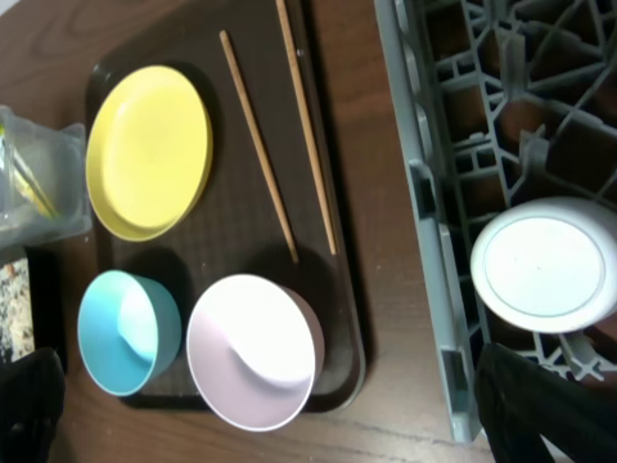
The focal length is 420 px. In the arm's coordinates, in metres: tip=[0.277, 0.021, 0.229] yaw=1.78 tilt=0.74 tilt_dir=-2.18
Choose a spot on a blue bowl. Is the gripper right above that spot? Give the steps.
Blue bowl: pixel (129, 332)
Where the gripper would land: (440, 304)
Error right in the image ≈ -0.320 m
Error up in the image ≈ -0.049 m
Image right, in the arm's axes = (cos(yaw), sin(yaw)) = (cos(1.78), sin(1.78)) = (-0.208, 0.978)
Image up, in the arm's axes = (-sin(yaw), cos(yaw)) = (-0.978, -0.208)
Move = error right × image right + error up × image up = -0.320 × (-0.208, 0.978) + (-0.049) × (-0.978, -0.208) = (0.114, -0.303) m
Goal = tip + move = (0.277, 0.021) + (0.114, -0.303) = (0.391, -0.282) m
Length of the move = √(0.114² + (-0.303)²) = 0.324 m
Lined up (within 0.02 m)? 0.324 ≥ 0.02, so no
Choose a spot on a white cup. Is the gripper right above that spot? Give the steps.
White cup: pixel (557, 250)
Where the gripper would land: (440, 304)
Error right in the image ≈ 0.064 m
Error up in the image ≈ 0.033 m
Image right, in the arm's axes = (cos(yaw), sin(yaw)) = (cos(1.78), sin(1.78)) = (-0.208, 0.978)
Image up, in the arm's axes = (-sin(yaw), cos(yaw)) = (-0.978, -0.208)
Move = error right × image right + error up × image up = 0.064 × (-0.208, 0.978) + 0.033 × (-0.978, -0.208) = (-0.046, 0.056) m
Goal = tip + move = (0.277, 0.021) + (-0.046, 0.056) = (0.231, 0.077) m
Length of the move = √((-0.046)² + 0.056²) = 0.072 m
Lined up (within 0.02 m)? 0.072 ≥ 0.02, so no
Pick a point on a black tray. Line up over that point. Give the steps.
Black tray: pixel (226, 242)
Where the gripper would land: (440, 304)
Error right in the image ≈ -0.188 m
Error up in the image ≈ 0.048 m
Image right, in the arm's axes = (cos(yaw), sin(yaw)) = (cos(1.78), sin(1.78)) = (-0.208, 0.978)
Image up, in the arm's axes = (-sin(yaw), cos(yaw)) = (-0.978, -0.208)
Move = error right × image right + error up × image up = -0.188 × (-0.208, 0.978) + 0.048 × (-0.978, -0.208) = (-0.008, -0.194) m
Goal = tip + move = (0.277, 0.021) + (-0.008, -0.194) = (0.269, -0.173) m
Length of the move = √((-0.008)² + (-0.194)²) = 0.194 m
Lined up before the move (within 0.02 m)? 0.194 ≥ 0.02, so no
